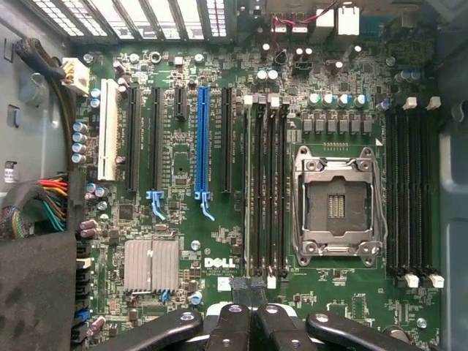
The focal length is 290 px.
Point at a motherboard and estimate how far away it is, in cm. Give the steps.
Position in the image: (262, 160)
Endpoints: (86, 190), (436, 186)
Apparent size = sqrt((436 - 86)**2 + (190 - 186)**2) = 350 px
Real size ~ 30.4 cm
Distance from the camera = focal length * real size / apparent size = 290 * 30.4 / 350 = 25.2 cm
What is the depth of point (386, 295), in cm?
24.7
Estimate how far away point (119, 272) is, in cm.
25.0
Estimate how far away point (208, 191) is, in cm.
25.2
